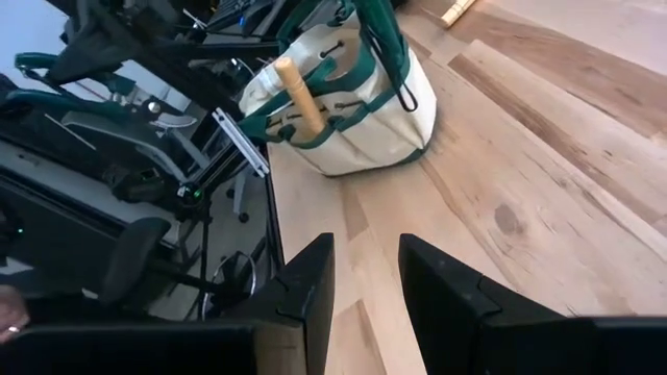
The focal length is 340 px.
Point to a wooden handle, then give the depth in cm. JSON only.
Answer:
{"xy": [299, 96], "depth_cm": 30.7}

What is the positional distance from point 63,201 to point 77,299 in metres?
1.361

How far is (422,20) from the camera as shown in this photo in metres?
0.505

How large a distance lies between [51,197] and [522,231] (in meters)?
2.948

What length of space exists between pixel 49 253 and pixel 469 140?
2.971 meters

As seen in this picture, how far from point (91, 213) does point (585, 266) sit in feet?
9.761

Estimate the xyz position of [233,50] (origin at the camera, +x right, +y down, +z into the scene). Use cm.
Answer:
(-17.5, -22.8, 55.4)

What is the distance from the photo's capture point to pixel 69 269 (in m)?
2.395

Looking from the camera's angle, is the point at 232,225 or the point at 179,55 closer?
the point at 179,55

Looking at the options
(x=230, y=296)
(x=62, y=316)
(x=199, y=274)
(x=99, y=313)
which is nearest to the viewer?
(x=62, y=316)

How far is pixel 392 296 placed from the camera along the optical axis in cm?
32.0

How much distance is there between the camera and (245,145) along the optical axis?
2.024ft

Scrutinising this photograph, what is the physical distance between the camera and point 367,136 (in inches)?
13.40

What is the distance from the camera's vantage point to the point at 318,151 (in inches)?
14.61

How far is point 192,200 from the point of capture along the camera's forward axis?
742mm

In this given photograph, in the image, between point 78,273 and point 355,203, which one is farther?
point 78,273

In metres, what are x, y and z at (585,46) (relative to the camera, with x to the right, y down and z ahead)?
(0.226, -0.131, 0.307)

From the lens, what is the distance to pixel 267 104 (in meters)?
0.375
